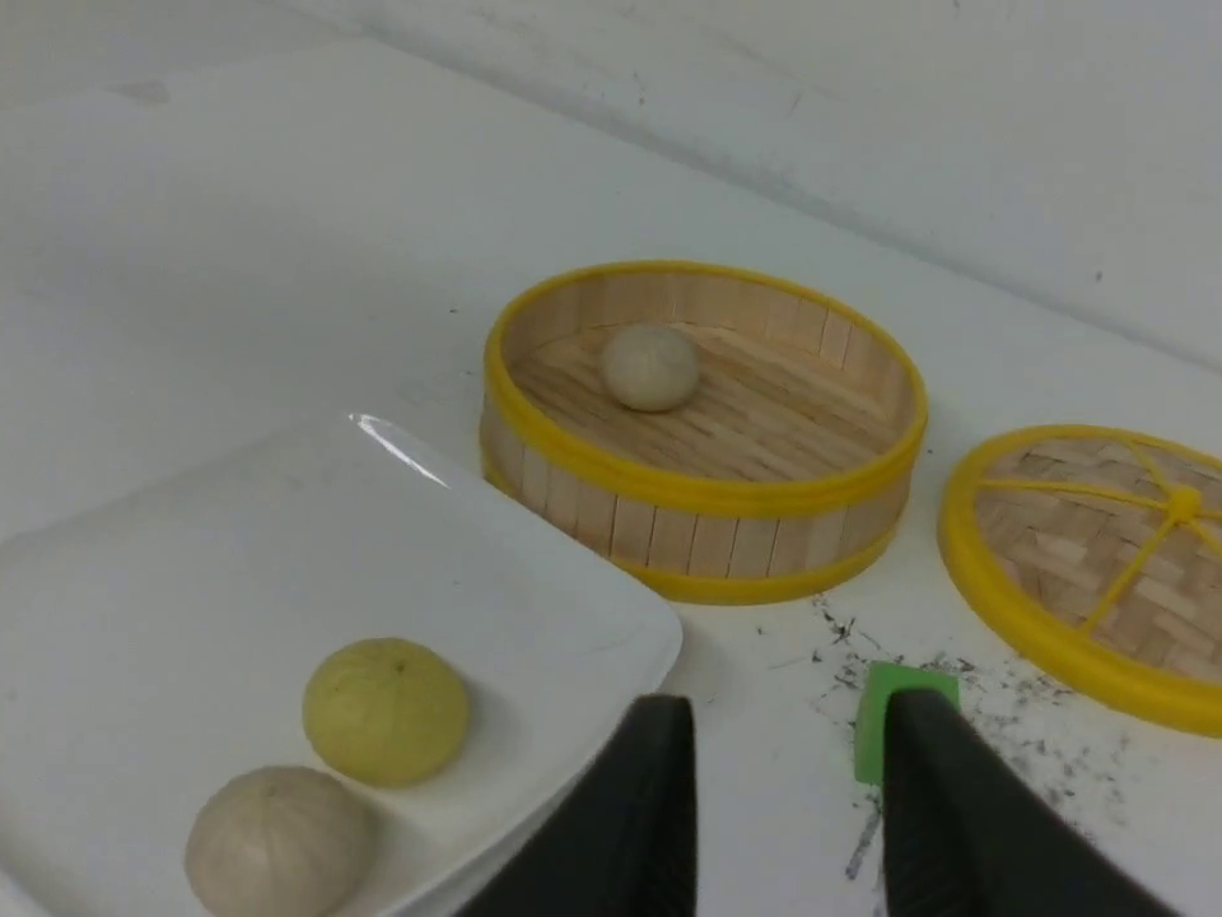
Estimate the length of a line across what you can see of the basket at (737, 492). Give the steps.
Physical size ≈ 20.4 cm
Opposite edges: (486, 380), (909, 484)
Size in pixels = √((909 - 486)² + (484 - 380)²) = 436 px
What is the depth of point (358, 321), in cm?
68.1
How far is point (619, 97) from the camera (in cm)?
100.1
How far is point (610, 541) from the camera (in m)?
0.51
